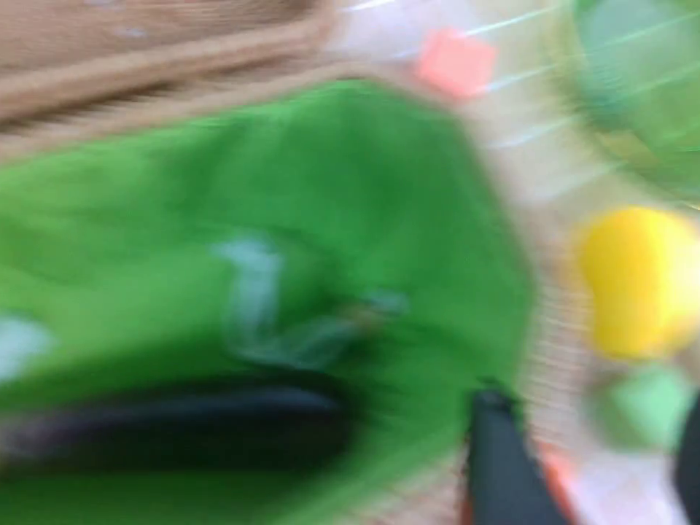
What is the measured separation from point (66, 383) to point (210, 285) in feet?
0.227

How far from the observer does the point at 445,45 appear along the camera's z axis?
450 mm

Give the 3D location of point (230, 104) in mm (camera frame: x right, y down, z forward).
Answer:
(-38, -50, 210)

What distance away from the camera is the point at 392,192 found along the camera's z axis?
0.884 feet

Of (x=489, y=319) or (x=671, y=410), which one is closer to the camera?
(x=489, y=319)

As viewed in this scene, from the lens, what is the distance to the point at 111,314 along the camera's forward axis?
10.82 inches

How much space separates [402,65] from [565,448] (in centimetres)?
25.5

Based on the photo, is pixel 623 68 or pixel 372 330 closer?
pixel 372 330

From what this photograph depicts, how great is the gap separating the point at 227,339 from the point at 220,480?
0.060 metres

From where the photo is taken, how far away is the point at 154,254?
279 millimetres

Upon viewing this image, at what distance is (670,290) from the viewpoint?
1.118 ft

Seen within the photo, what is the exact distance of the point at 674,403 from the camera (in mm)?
344

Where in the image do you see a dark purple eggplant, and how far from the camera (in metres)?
(161, 430), 0.252 metres

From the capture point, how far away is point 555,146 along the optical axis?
431 millimetres

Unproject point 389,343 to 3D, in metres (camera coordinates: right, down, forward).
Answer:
(0.018, 0.036, 0.290)

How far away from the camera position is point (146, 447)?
0.820ft

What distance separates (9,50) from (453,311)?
26.1cm
